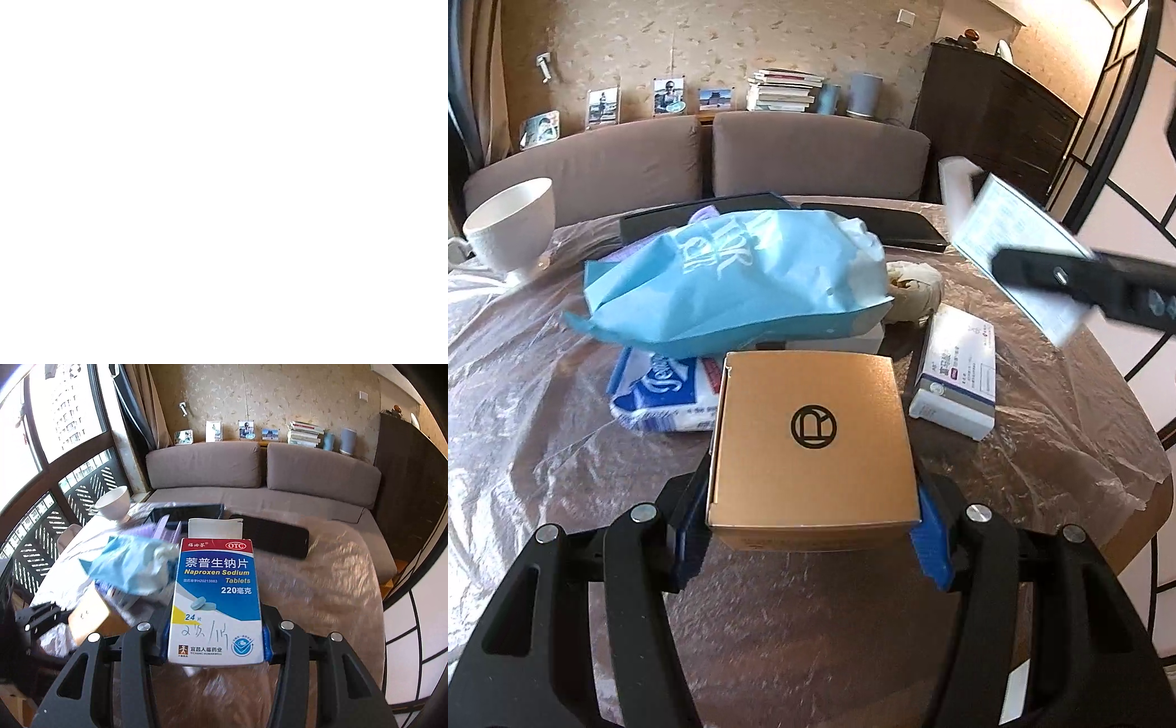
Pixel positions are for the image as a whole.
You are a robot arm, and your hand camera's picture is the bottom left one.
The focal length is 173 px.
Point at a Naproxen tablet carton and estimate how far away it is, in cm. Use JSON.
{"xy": [217, 602], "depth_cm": 7.9}
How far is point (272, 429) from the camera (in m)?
1.026
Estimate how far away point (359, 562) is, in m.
0.229
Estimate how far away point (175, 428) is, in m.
1.195
